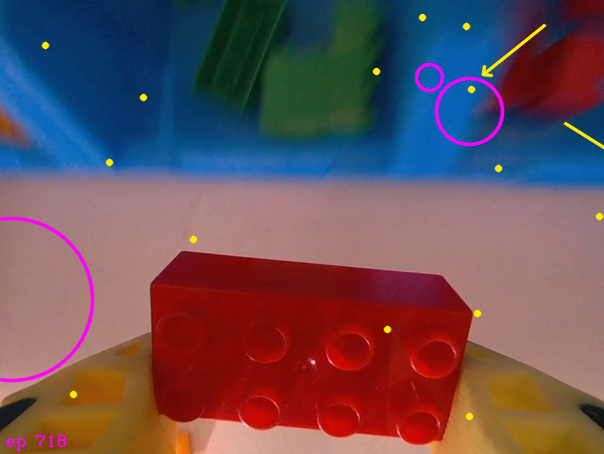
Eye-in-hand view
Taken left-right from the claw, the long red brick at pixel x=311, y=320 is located 1 millimetre to the right.
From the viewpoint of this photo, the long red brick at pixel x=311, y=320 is 70 millimetres away.
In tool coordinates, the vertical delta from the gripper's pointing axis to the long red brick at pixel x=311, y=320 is 25 millimetres up.
